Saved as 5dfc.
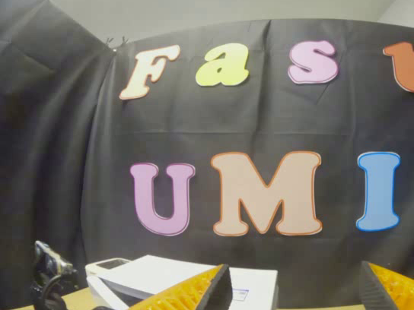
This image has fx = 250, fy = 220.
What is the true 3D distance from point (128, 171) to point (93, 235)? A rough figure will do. approximately 368 millimeters
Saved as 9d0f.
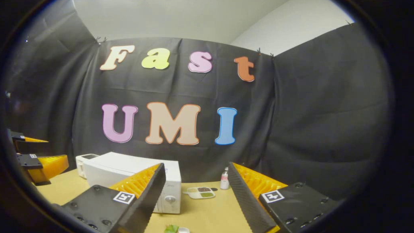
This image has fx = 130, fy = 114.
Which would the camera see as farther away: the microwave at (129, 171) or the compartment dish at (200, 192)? the compartment dish
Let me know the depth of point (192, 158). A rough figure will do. approximately 847 millimeters
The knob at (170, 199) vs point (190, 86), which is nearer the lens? the knob at (170, 199)
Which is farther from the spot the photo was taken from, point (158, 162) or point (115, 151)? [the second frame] point (115, 151)
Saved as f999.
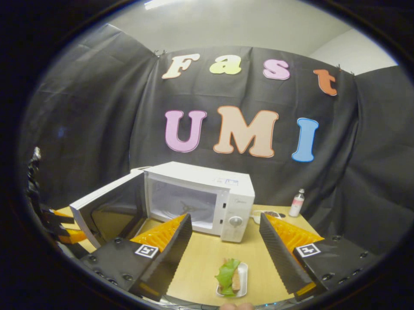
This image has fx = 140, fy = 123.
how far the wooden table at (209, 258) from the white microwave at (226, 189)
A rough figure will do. approximately 292 millimeters
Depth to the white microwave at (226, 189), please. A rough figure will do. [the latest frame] approximately 432 millimeters
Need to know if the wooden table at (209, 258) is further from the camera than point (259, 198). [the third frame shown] no
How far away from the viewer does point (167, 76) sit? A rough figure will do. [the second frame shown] approximately 863 millimeters
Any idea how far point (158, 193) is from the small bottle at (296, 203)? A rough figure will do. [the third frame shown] approximately 713 millimeters
